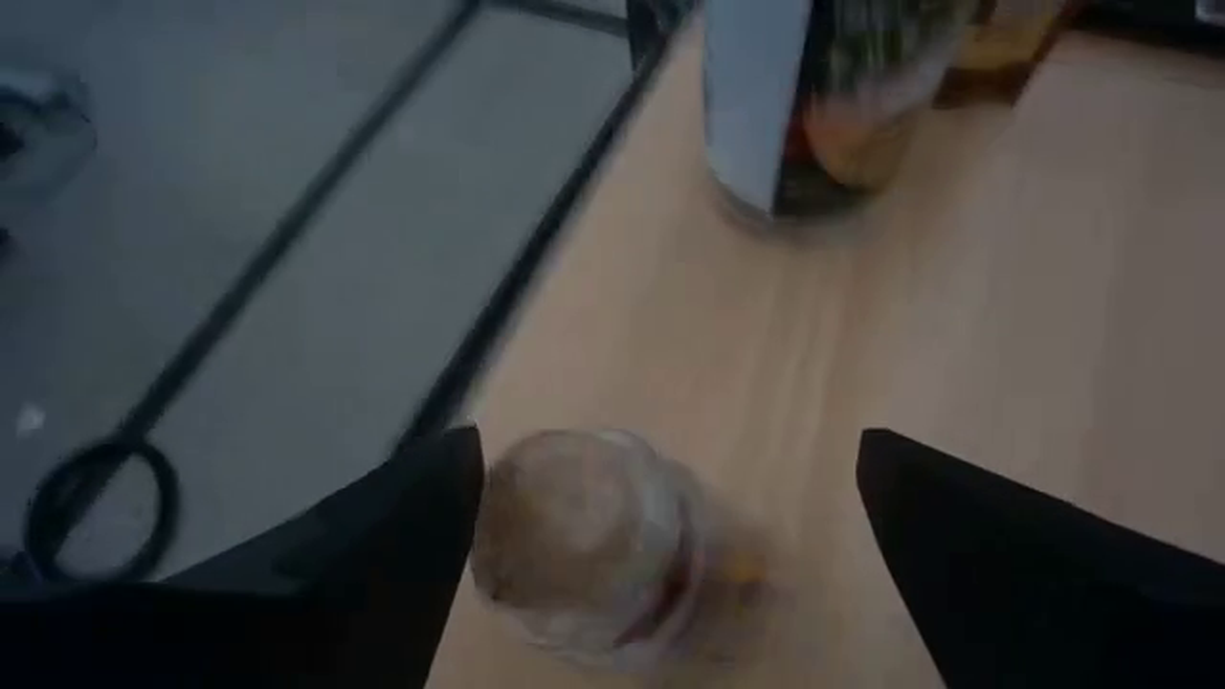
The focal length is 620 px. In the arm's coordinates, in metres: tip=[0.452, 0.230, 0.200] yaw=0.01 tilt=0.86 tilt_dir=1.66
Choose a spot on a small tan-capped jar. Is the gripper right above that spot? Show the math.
Small tan-capped jar: at (584, 555)
Where the gripper would land: (673, 458)
Offset right in the picture: about -0.014 m
Offset up in the picture: about -0.018 m
Picture right, in the arm's axes = (cos(yaw), sin(yaw)) = (cos(0.01), sin(0.01)) = (1.000, 0.010)
Picture up, in the arm's axes = (-sin(yaw), cos(yaw)) = (-0.010, 1.000)
Move = offset right * picture right + offset up * picture up = -0.014 * (1.000, 0.010) + (-0.018) * (-0.010, 1.000) = (-0.014, -0.018) m
Goal = tip + move = (0.452, 0.230) + (-0.014, -0.018) = (0.438, 0.212) m
Distance to move = sqrt((-0.014)^2 + (-0.018)^2) = 0.023 m
Lined up (within 0.02 m)? 0.023 >= 0.02, so no
